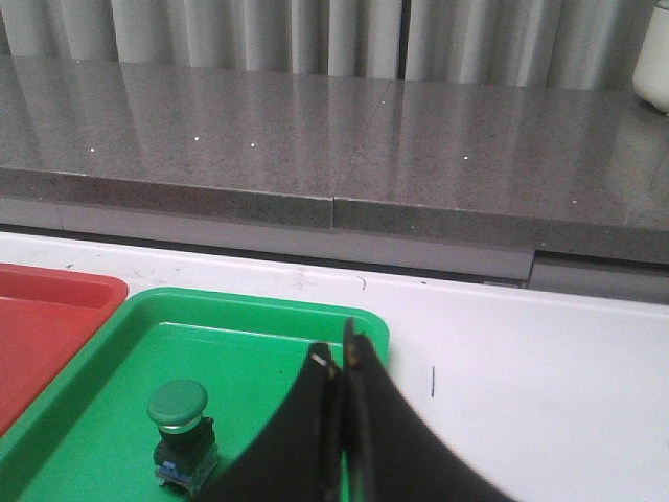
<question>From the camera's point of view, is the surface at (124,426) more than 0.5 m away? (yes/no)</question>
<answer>No</answer>
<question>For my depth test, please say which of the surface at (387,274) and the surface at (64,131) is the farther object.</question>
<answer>The surface at (64,131)</answer>
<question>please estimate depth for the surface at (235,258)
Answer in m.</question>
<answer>About 0.635 m</answer>
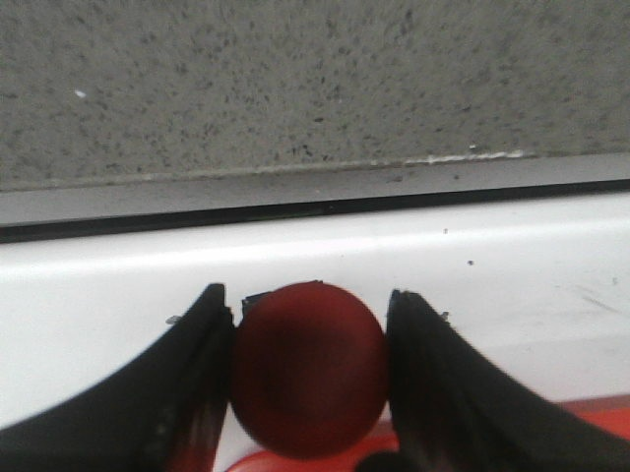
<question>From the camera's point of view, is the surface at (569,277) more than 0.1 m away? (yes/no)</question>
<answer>Yes</answer>
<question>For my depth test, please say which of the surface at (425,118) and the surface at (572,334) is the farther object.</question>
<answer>The surface at (572,334)</answer>
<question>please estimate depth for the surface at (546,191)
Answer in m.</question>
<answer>About 0.283 m</answer>
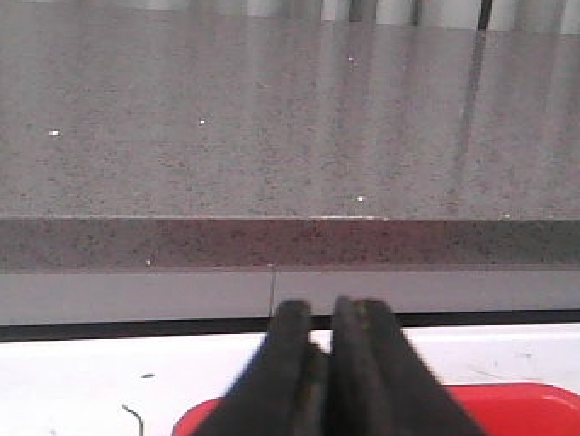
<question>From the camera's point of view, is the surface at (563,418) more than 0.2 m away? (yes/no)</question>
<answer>Yes</answer>
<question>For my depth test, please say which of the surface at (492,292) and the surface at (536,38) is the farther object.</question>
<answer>The surface at (536,38)</answer>
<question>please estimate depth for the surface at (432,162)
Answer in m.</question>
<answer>About 0.709 m</answer>
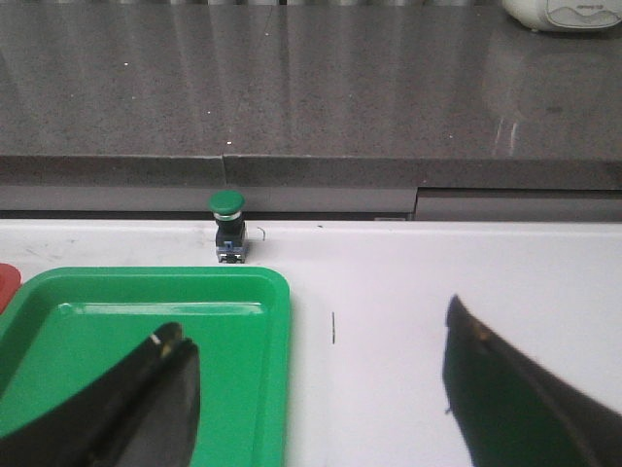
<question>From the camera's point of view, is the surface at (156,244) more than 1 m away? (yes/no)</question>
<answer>No</answer>
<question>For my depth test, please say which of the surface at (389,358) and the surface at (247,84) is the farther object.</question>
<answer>The surface at (247,84)</answer>
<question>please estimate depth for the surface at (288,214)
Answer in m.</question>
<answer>About 0.600 m</answer>
